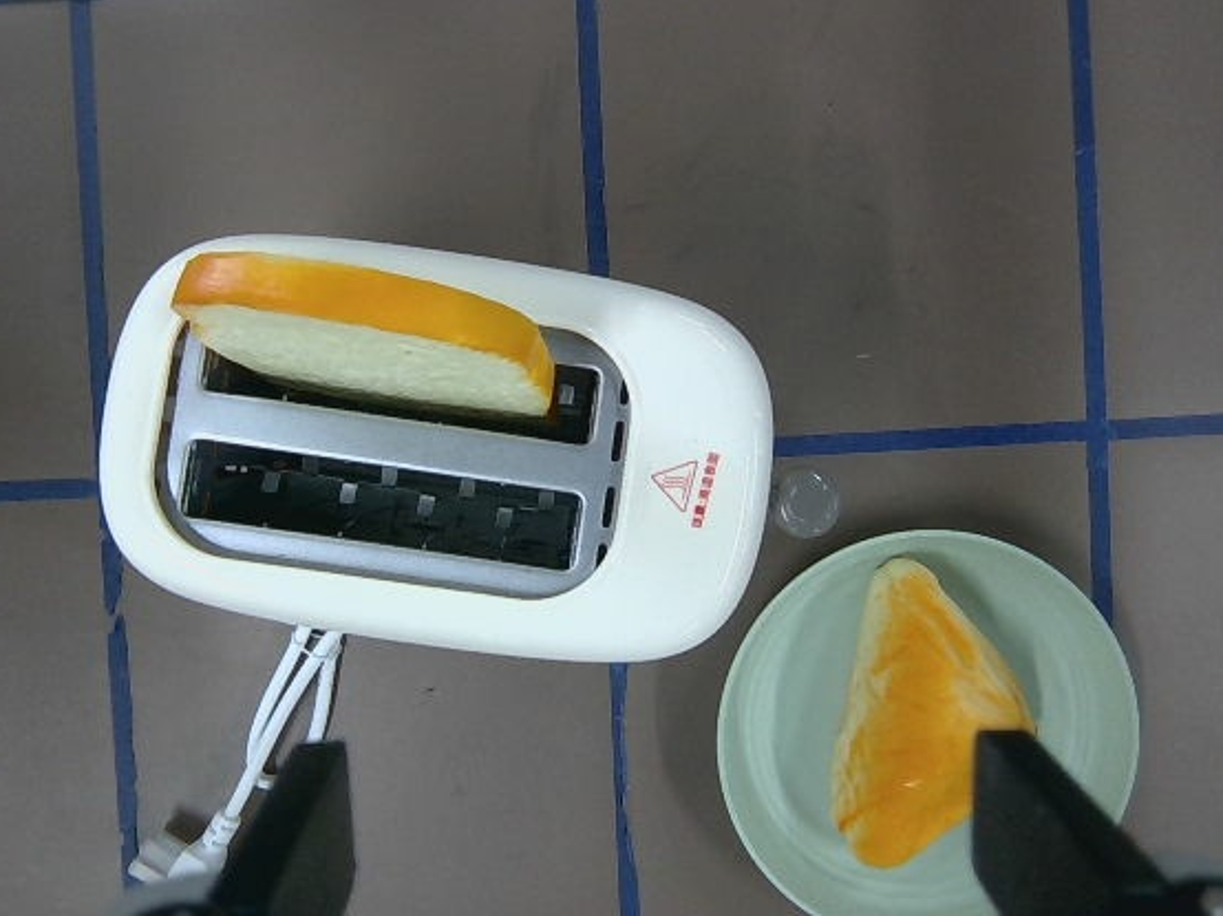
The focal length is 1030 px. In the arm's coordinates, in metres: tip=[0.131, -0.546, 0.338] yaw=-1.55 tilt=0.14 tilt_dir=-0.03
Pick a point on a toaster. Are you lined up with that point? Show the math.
Toaster: at (586, 530)
Going straight down, the gripper lands at: (614, 579)
Gap right in the picture ≈ -0.009 m
Gap up in the picture ≈ 0.016 m
Picture right, in the arm's axes = (cos(yaw), sin(yaw)) = (cos(-1.55), sin(-1.55)) = (0.021, -1.000)
Picture up, in the arm's axes = (-sin(yaw), cos(yaw)) = (1.000, 0.021)
Move = gap right · picture right + gap up · picture up = -0.009 · (0.021, -1.000) + 0.016 · (1.000, 0.021) = (0.016, 0.009) m
Goal = tip + move = (0.131, -0.546) + (0.016, 0.009) = (0.147, -0.537) m
Length of the move = √(0.016² + 0.009²) = 0.018 m
Lined up (within 0.02 m)? 0.018 < 0.02, so yes
